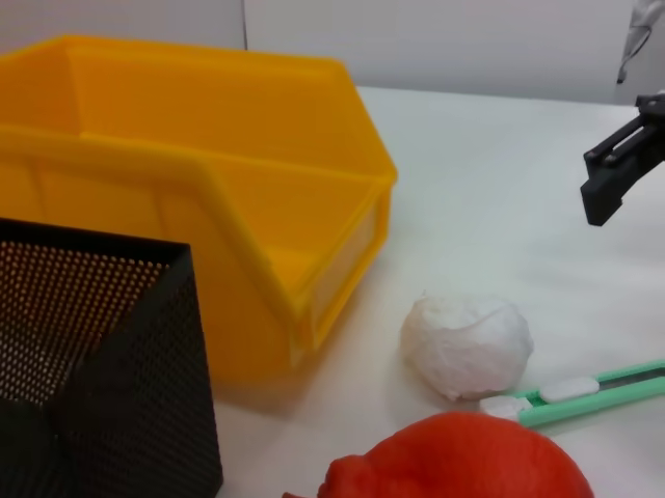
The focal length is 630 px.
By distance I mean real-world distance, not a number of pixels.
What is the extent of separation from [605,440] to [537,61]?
49.1 cm

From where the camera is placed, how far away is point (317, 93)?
13.14 inches

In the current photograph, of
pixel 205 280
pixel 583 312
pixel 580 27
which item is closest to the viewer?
pixel 205 280

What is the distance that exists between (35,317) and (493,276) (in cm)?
24.7

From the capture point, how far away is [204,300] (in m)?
0.26

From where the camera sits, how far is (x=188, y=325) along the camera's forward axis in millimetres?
199

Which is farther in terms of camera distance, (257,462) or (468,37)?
(468,37)

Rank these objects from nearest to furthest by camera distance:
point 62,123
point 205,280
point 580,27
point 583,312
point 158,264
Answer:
point 158,264 < point 205,280 < point 583,312 < point 62,123 < point 580,27

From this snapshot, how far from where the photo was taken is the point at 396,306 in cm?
34.7

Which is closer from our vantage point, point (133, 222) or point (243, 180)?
point (133, 222)

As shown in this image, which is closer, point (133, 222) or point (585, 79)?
point (133, 222)

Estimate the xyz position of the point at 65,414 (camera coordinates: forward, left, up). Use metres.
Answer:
(0.144, 0.059, -0.037)

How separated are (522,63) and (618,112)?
0.12m

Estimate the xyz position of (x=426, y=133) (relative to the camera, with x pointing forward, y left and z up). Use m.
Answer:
(0.567, -0.091, 0.106)

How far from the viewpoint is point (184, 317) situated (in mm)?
195

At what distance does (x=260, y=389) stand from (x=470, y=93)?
1.628 feet

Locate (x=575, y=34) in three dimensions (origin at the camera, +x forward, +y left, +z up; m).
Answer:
(0.638, -0.249, 0.217)

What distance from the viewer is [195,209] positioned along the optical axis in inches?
9.41

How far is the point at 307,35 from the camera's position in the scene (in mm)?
693

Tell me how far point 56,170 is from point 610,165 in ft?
0.72

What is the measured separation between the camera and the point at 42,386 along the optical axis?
0.24 metres

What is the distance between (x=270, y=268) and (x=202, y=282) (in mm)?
34

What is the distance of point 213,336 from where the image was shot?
0.901 ft
